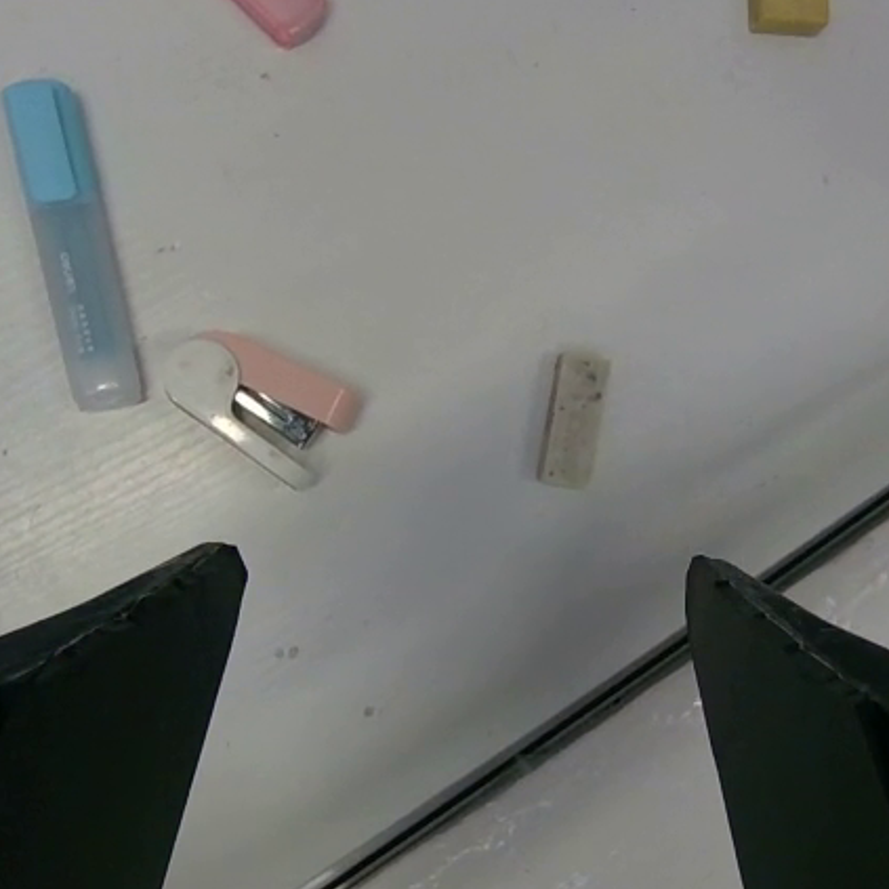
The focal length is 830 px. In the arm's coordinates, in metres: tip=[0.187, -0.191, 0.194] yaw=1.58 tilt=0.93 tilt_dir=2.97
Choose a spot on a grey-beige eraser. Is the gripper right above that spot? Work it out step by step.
Grey-beige eraser: pixel (583, 373)
Going straight down, the gripper lands at: (366, 530)
Error right in the image ≈ 0.086 m
Error up in the image ≈ 0.064 m
Image right, in the arm's axes = (cos(yaw), sin(yaw)) = (cos(1.58), sin(1.58)) = (-0.009, 1.000)
Image up, in the arm's axes = (-sin(yaw), cos(yaw)) = (-1.000, -0.009)
Move = error right × image right + error up × image up = 0.086 × (-0.009, 1.000) + 0.064 × (-1.000, -0.009) = (-0.065, 0.085) m
Goal = tip + move = (0.187, -0.191) + (-0.065, 0.085) = (0.122, -0.106) m
Distance to move = √((-0.065)² + 0.085²) = 0.107 m
Lined up (within 0.02 m)? 0.107 ≥ 0.02, so no
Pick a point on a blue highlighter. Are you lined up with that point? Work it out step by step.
Blue highlighter: pixel (45, 116)
Going straight down, the gripper lands at: (366, 530)
Error right in the image ≈ -0.115 m
Error up in the image ≈ 0.143 m
Image right, in the arm's axes = (cos(yaw), sin(yaw)) = (cos(1.58), sin(1.58)) = (-0.009, 1.000)
Image up, in the arm's axes = (-sin(yaw), cos(yaw)) = (-1.000, -0.009)
Move = error right × image right + error up × image up = -0.115 × (-0.009, 1.000) + 0.143 × (-1.000, -0.009) = (-0.142, -0.116) m
Goal = tip + move = (0.187, -0.191) + (-0.142, -0.116) = (0.045, -0.307) m
Distance to move = √((-0.142)² + (-0.116)²) = 0.183 m
Lined up (within 0.02 m)? 0.183 ≥ 0.02, so no
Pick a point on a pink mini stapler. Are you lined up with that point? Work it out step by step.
Pink mini stapler: pixel (265, 404)
Going straight down, the gripper lands at: (366, 530)
Error right in the image ≈ -0.039 m
Error up in the image ≈ 0.045 m
Image right, in the arm's axes = (cos(yaw), sin(yaw)) = (cos(1.58), sin(1.58)) = (-0.009, 1.000)
Image up, in the arm's axes = (-sin(yaw), cos(yaw)) = (-1.000, -0.009)
Move = error right × image right + error up × image up = -0.039 × (-0.009, 1.000) + 0.045 × (-1.000, -0.009) = (-0.045, -0.039) m
Goal = tip + move = (0.187, -0.191) + (-0.045, -0.039) = (0.142, -0.230) m
Distance to move = √((-0.045)² + (-0.039)²) = 0.060 m
Lined up (within 0.02 m)? 0.060 ≥ 0.02, so no
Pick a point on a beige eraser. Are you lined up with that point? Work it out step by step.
Beige eraser: pixel (789, 1)
Going straight down, the gripper lands at: (366, 530)
Error right in the image ≈ 0.175 m
Error up in the image ≈ 0.228 m
Image right, in the arm's axes = (cos(yaw), sin(yaw)) = (cos(1.58), sin(1.58)) = (-0.009, 1.000)
Image up, in the arm's axes = (-sin(yaw), cos(yaw)) = (-1.000, -0.009)
Move = error right × image right + error up × image up = 0.175 × (-0.009, 1.000) + 0.228 × (-1.000, -0.009) = (-0.230, 0.173) m
Goal = tip + move = (0.187, -0.191) + (-0.230, 0.173) = (-0.043, -0.018) m
Distance to move = √((-0.230)² + 0.173²) = 0.288 m
Lined up (within 0.02 m)? 0.288 ≥ 0.02, so no
